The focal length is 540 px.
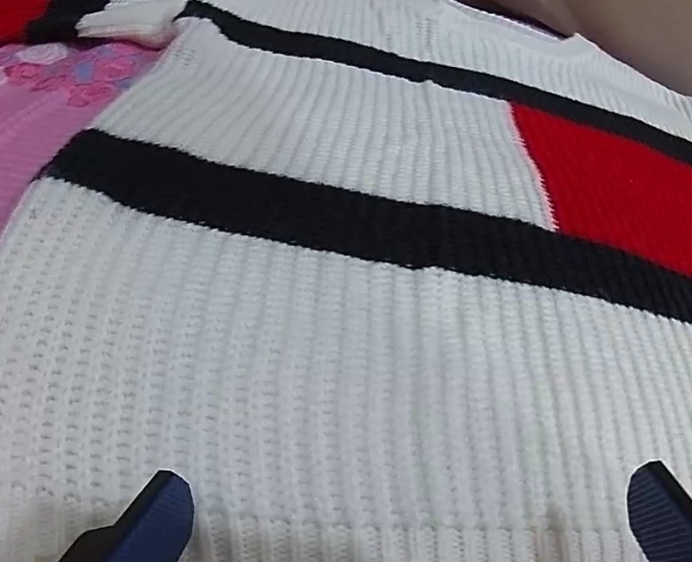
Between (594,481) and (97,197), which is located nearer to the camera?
(594,481)

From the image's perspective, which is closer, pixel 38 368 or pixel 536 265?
pixel 38 368

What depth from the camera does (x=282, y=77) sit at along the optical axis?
0.944 ft

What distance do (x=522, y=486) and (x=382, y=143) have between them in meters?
0.175

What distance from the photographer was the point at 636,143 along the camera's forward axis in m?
0.332

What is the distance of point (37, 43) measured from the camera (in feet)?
0.970

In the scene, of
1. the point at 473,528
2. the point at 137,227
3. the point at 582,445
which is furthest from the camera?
the point at 137,227

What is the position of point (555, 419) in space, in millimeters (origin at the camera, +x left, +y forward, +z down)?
(-64, 151, 42)

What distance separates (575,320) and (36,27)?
37.9 centimetres

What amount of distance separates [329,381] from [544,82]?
32.7 centimetres

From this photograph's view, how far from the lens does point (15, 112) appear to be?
0.227 meters

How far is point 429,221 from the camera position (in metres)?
0.213

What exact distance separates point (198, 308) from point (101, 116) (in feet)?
0.419

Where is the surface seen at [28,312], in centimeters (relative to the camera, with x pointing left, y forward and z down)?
(9.5, 13.9, 0.8)

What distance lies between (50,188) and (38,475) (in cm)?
11.2

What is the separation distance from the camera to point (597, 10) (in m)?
0.471

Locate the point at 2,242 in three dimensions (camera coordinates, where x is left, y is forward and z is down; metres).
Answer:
(0.116, 0.153, -0.015)

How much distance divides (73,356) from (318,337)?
0.239ft

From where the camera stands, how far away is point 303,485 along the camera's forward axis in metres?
0.123

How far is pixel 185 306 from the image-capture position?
0.157 m

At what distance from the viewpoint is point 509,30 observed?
1.369 ft

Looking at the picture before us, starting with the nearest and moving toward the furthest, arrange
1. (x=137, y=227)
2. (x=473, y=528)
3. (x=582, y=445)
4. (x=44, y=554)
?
(x=44, y=554) < (x=473, y=528) < (x=582, y=445) < (x=137, y=227)

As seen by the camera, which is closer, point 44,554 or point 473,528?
point 44,554
